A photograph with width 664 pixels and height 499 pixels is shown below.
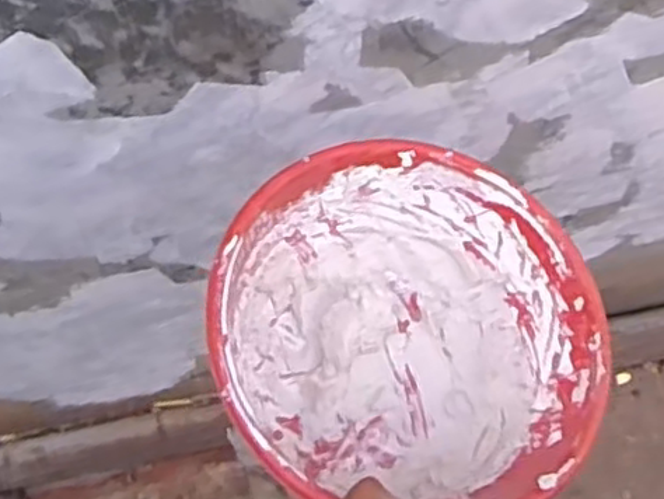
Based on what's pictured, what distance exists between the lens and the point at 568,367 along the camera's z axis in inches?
23.92

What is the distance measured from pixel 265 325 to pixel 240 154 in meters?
0.174

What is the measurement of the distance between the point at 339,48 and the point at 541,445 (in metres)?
0.306

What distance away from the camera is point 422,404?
0.639 meters

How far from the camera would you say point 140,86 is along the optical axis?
60.5 cm

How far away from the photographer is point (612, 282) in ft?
4.614

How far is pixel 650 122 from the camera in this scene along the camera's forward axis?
0.857 meters

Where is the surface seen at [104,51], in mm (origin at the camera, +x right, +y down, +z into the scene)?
(-149, -130, 560)

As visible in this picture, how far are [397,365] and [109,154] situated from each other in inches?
10.94

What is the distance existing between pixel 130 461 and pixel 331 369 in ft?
2.978

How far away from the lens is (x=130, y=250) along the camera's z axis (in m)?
0.846

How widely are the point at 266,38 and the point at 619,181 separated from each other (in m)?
0.527

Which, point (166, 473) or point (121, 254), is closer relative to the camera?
point (121, 254)

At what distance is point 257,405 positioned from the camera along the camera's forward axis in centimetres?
59.2

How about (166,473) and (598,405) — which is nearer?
(598,405)

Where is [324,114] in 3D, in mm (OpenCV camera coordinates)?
(-6, -109, 701)

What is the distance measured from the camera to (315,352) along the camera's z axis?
0.632m

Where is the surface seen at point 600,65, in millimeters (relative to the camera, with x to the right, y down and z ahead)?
(221, -153, 731)

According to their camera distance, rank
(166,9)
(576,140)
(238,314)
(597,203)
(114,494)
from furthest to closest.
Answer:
(114,494) → (597,203) → (576,140) → (238,314) → (166,9)

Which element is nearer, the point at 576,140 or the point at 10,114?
the point at 10,114

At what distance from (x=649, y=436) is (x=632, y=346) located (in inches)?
6.06

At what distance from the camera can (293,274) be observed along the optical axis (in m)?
0.645

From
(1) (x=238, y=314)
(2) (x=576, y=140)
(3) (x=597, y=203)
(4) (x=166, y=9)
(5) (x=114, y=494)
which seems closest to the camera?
(4) (x=166, y=9)
